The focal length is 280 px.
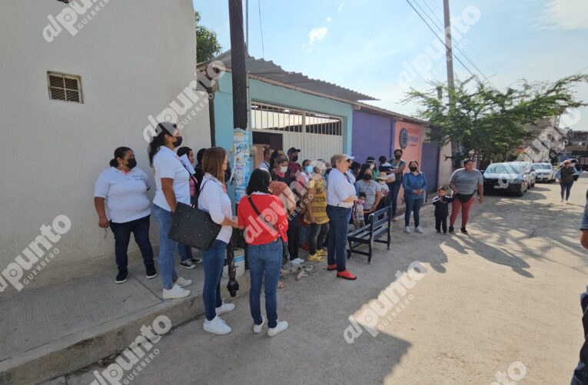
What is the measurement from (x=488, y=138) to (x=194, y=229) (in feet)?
41.6

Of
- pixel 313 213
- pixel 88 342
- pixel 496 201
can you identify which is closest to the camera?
pixel 88 342

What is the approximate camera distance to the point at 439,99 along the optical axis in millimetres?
12664

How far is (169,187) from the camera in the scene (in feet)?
9.32

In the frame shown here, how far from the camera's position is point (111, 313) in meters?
2.90

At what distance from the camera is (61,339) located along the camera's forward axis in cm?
247

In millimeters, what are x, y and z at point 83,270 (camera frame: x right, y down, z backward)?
(-2811, 1041, -3723)

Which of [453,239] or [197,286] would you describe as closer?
[197,286]

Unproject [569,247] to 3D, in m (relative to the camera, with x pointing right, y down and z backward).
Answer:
(5.58, 1.11, -5.64)

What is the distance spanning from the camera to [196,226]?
2.61 meters

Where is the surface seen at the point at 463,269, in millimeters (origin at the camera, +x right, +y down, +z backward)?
(2781, 1252, -4566)

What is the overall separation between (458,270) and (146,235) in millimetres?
4678

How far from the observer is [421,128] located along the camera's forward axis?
1278cm

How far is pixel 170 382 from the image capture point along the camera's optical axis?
2.30m

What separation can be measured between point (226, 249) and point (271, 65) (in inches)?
127

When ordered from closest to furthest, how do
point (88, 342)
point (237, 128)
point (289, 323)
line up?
point (88, 342)
point (289, 323)
point (237, 128)

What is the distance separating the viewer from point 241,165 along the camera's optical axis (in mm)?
3803

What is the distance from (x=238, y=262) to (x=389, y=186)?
5.29 metres

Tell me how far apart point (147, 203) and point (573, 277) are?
20.6 feet

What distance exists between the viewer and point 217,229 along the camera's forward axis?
2646 millimetres

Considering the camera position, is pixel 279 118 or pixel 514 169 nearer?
pixel 279 118

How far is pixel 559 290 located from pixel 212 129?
19.1ft

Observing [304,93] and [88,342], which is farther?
[304,93]
